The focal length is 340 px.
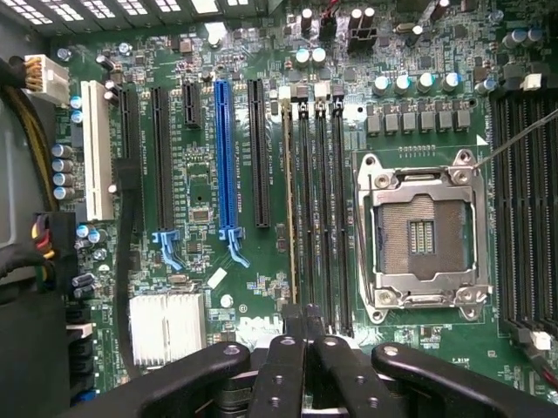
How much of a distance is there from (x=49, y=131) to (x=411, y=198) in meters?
0.234

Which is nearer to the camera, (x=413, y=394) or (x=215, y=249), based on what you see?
(x=413, y=394)

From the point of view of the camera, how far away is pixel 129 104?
21.7cm

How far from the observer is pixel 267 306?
8.54 inches

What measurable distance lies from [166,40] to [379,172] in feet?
0.528

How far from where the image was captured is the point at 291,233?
21.2 centimetres

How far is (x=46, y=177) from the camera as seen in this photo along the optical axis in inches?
8.61

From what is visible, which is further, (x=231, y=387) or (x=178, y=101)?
(x=178, y=101)

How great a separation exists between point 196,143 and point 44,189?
10.3 centimetres

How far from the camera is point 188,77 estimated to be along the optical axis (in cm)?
22.0

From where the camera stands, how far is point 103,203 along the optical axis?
0.696 ft

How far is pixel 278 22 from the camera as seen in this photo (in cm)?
21.6

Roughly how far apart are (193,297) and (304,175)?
10.3cm

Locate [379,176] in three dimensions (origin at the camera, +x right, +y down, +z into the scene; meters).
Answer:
(0.061, -0.022, 0.204)

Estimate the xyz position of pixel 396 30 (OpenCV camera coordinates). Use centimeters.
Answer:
(7.3, -11.3, 20.9)

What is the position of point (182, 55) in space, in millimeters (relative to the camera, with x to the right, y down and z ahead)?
(-62, -102, 221)

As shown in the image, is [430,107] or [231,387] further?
[430,107]

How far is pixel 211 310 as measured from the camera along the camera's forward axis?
0.721 ft

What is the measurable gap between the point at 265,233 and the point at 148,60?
0.136 metres

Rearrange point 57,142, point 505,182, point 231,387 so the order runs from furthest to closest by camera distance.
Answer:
point 57,142
point 505,182
point 231,387

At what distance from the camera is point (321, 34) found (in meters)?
0.209

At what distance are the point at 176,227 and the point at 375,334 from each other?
0.468 feet

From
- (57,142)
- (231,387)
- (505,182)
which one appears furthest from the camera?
(57,142)
